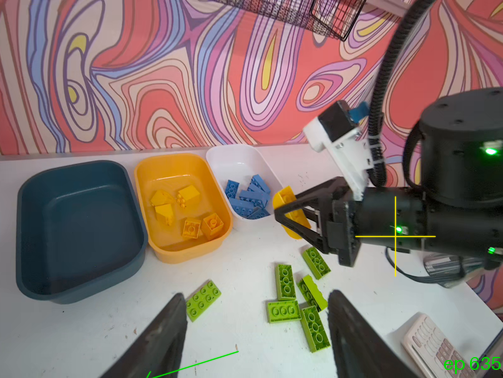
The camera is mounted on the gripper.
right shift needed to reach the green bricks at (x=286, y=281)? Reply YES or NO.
YES
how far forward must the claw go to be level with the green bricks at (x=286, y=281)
246 mm more.
